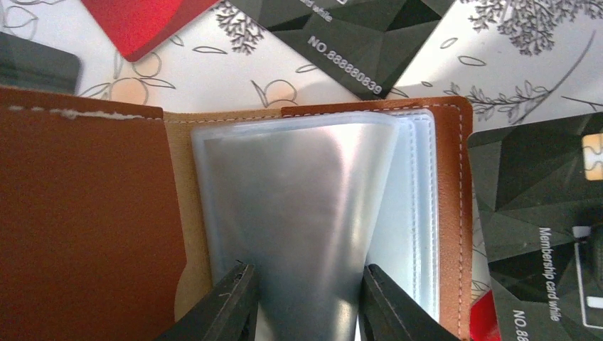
In the robot's wrist image, does the tool tip move up or down to aim at the thin black credit card seen at (38,67)?
Answer: Up
What's the lateral misalignment of the black VIP credit card seen at (358,37) relative to the jaws? Answer in m.
Answer: Right by 0.015 m
how far in front of the tool tip is the thin black credit card seen at (38,67), along the approach
Answer in m.
Answer: 0.023 m
From the tips of the fingers, how far forward along the approach axis is the black VIP credit card seen at (358,37)? Answer in m.
Answer: 0.032 m
